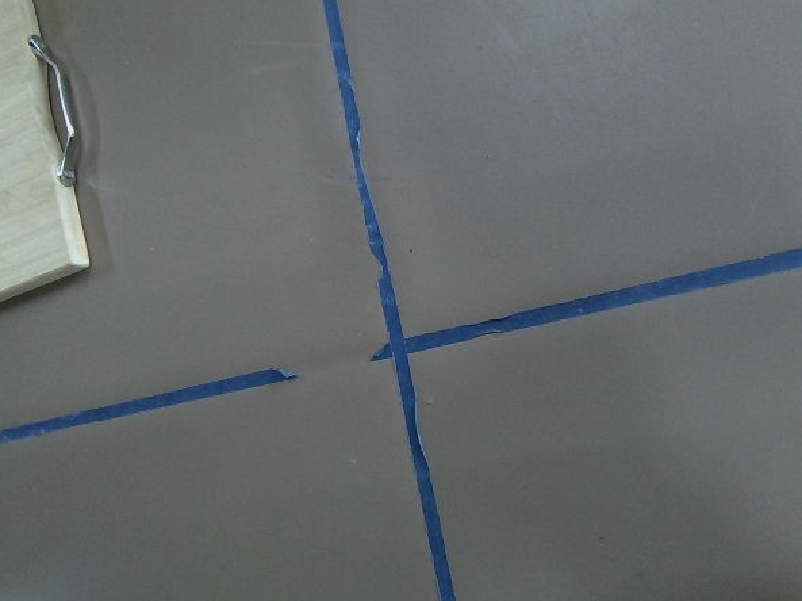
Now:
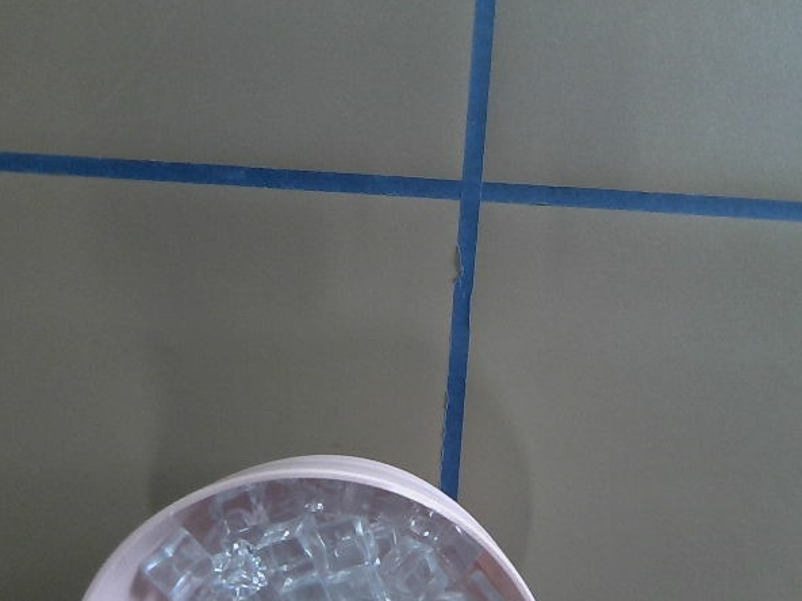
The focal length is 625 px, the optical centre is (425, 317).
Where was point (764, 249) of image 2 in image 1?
out of view
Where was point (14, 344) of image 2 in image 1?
[714, 453]
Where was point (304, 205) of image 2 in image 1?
out of view
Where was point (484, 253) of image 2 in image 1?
out of view
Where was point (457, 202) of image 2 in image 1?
out of view
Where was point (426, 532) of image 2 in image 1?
out of view
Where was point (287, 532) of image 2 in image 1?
out of view
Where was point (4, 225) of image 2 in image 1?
[680, 343]
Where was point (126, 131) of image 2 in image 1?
[781, 224]
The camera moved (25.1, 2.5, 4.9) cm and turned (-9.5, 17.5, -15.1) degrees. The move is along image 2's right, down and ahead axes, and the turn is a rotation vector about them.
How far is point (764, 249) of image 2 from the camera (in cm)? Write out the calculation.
In image 1: out of view, so can't triangulate
Estimated depth: about 32.8 cm
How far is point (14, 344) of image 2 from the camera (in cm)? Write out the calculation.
In image 1: (714, 453)
Lens distortion: small
With the camera's turn undone = (714, 453) rotated by (9.5, -17.5, 15.1) degrees = (476, 381)
Parallax in x = 476 - 14 = 462 px
Pixels from centre = 476 - 425 = 51 px
Depth = (focal length * move right - pixels from centre * move ahead) / parallax = (625 * 25.1 - 51 * 4.9) / 462 = (15687.5 - 249.9) / 462 = 15437.6 / 462 = 33.4 cm
